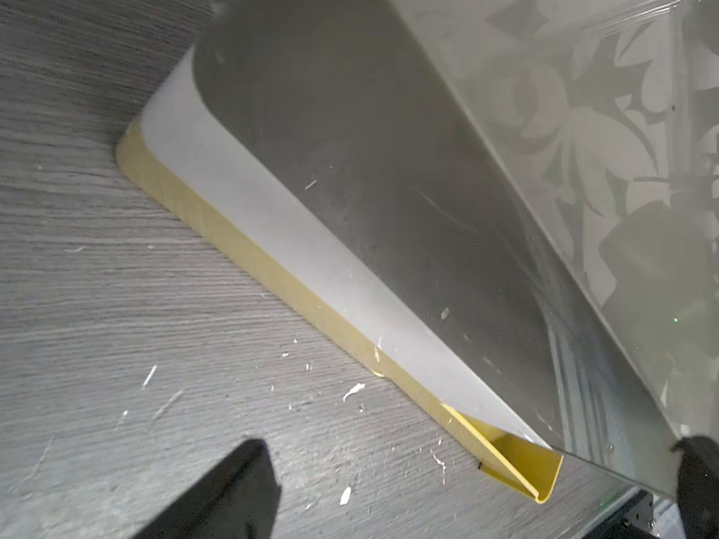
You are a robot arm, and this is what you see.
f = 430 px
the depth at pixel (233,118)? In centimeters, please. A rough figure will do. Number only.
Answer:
10
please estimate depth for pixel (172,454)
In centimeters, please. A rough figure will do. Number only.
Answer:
25
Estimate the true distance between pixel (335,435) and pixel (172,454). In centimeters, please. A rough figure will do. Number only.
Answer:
9
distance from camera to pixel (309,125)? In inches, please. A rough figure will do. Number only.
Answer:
3
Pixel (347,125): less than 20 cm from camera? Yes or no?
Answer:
yes
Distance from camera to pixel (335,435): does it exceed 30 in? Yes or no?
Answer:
no
